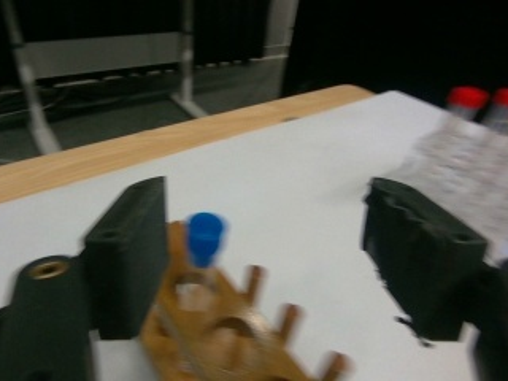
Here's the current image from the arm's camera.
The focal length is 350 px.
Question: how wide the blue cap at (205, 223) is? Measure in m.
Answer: 0.013m.

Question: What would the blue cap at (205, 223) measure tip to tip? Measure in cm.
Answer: 2.3cm.

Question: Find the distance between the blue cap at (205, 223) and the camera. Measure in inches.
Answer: 5.5in.

